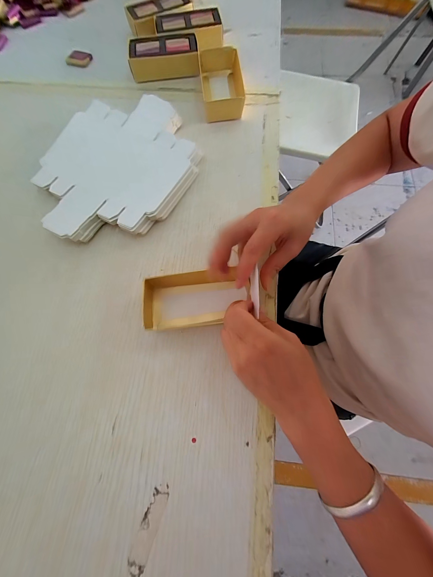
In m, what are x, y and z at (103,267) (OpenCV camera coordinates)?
(-0.148, -0.027, 0.272)

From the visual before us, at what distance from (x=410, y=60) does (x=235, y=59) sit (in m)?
2.02

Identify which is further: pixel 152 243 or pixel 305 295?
pixel 305 295

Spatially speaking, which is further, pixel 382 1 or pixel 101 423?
pixel 382 1

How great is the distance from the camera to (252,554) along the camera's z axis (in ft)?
0.61

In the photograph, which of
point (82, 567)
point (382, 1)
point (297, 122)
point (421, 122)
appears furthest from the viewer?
point (382, 1)

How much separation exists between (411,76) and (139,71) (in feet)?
6.71

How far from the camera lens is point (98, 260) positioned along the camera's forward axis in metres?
0.27

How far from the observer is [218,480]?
0.662ft

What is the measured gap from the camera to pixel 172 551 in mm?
188

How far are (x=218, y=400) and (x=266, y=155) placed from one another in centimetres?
34.5

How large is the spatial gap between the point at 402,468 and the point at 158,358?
1078mm

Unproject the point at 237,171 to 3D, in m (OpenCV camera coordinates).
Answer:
(0.030, -0.174, 0.313)

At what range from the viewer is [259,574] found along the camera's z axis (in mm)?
181

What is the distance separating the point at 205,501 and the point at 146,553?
0.07 m

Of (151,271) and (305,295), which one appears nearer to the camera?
(151,271)

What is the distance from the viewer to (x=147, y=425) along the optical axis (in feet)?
0.71

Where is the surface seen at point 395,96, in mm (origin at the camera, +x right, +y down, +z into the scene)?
(1159, -1250, 1383)

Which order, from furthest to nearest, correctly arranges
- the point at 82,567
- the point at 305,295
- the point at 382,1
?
the point at 382,1 → the point at 305,295 → the point at 82,567

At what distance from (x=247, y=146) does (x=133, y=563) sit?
50.5 centimetres

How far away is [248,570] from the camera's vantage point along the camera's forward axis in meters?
0.18

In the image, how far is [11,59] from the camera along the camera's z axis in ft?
1.27

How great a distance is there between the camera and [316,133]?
78.8 centimetres
